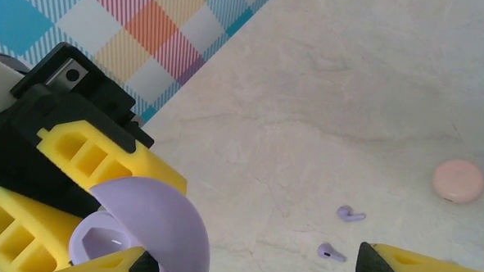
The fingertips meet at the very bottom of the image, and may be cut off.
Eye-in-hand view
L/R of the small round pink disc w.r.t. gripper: right
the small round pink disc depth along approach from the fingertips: 0.225 meters
